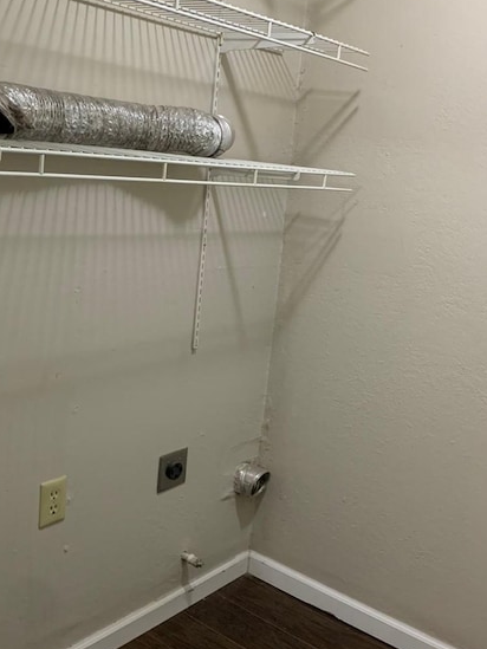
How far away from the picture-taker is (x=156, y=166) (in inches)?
68.7

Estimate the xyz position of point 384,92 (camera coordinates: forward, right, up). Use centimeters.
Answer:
(194, 35, 58)

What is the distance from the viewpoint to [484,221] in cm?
180

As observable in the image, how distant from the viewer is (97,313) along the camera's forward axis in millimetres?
1710

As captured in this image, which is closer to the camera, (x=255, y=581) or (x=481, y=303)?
(x=481, y=303)

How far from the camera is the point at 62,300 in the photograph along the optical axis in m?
1.63

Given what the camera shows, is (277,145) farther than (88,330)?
Yes

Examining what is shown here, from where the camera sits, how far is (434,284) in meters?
1.89

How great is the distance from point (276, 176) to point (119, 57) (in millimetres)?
622

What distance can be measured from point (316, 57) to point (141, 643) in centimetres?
155

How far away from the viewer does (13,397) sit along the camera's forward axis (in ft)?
5.20

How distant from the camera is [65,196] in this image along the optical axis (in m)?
1.59

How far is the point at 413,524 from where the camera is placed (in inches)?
78.7

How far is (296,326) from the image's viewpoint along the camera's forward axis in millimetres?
2181

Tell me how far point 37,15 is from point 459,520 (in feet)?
4.76

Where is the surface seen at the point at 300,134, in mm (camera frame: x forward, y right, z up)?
(2126, 155, 513)

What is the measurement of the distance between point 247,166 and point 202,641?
3.84 feet

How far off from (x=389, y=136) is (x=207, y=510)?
1.09 metres

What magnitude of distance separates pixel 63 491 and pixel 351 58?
1253 millimetres

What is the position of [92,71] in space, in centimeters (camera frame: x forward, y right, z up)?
(159, -30, 50)
